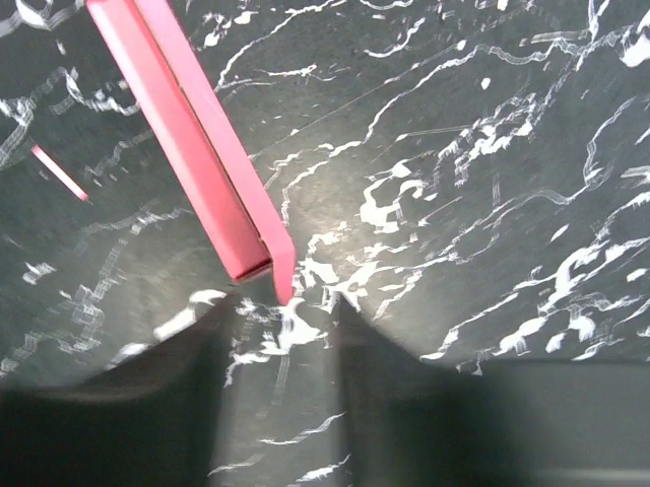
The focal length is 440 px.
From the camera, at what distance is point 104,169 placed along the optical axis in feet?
0.789

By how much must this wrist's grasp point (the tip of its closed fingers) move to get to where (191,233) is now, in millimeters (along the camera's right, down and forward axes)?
(-62, -25, 100)

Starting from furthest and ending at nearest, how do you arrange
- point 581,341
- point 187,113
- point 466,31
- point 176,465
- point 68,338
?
point 581,341 > point 466,31 > point 68,338 > point 187,113 > point 176,465

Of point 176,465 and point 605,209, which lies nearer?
point 176,465

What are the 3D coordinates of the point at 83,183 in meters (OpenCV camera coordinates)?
(-0.135, -0.034, 0.239)

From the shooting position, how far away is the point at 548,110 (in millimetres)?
274

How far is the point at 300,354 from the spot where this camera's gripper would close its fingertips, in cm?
12.2

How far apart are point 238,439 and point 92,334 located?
0.105m

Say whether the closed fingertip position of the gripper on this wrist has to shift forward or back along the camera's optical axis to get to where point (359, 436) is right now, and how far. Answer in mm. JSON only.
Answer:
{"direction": "back", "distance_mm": 71}

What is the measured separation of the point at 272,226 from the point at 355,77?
136 mm

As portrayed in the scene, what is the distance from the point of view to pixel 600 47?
0.276 meters

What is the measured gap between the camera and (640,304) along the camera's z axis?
0.949 ft

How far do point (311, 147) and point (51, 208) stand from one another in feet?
0.493

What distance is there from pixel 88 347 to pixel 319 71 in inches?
8.13

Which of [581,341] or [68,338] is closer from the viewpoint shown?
[68,338]

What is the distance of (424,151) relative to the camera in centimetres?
26.5

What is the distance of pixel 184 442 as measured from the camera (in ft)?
0.253

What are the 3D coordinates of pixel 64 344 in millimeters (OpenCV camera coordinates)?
(-149, 58, 242)

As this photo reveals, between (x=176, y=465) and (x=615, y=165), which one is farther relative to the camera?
(x=615, y=165)

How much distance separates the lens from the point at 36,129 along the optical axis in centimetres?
23.5

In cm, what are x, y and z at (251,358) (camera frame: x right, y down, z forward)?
(-4.4, 6.8, 25.7)

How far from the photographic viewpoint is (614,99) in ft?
0.917

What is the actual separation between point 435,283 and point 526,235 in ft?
0.212

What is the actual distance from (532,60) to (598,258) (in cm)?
13.0

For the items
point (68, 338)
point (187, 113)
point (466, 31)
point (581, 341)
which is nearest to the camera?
point (187, 113)

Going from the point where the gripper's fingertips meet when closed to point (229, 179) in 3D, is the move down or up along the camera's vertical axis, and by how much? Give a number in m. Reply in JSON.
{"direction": "up", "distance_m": 0.043}

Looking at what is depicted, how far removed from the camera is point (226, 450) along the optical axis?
258 mm
